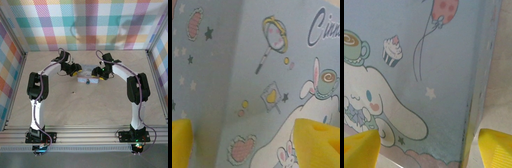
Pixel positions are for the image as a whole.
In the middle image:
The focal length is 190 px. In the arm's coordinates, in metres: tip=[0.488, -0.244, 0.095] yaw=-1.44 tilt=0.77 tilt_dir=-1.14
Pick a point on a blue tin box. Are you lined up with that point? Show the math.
Blue tin box: pixel (249, 64)
Spot straight below the gripper: (242, 128)
Offset right in the image ≈ -0.002 m
Offset up in the image ≈ 0.034 m
Image right, in the arm's axes = (cos(yaw), sin(yaw)) = (cos(-1.44), sin(-1.44)) = (0.130, -0.991)
Image up, in the arm's axes = (-sin(yaw), cos(yaw)) = (0.991, 0.130)
Move = offset right × image right + offset up × image up = -0.002 × (0.130, -0.991) + 0.034 × (0.991, 0.130) = (0.033, 0.006) m
Target = tip + move = (0.488, -0.244) + (0.033, 0.006) = (0.521, -0.238) m
Distance to move = √(0.033² + 0.006²) = 0.034 m
Lined up (within 0.02 m)? 0.034 ≥ 0.02, so no
